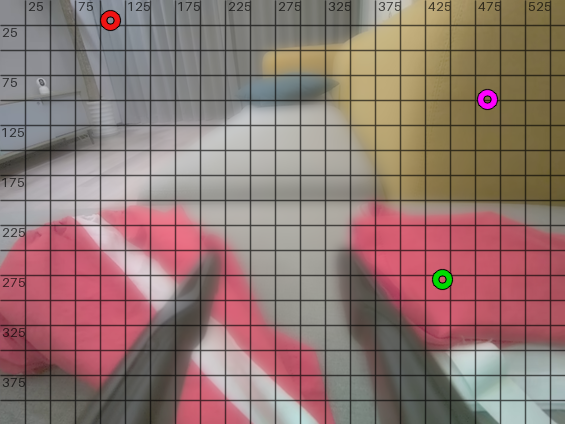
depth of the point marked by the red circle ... 336.4 cm
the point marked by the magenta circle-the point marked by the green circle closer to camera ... The point marked by the green circle
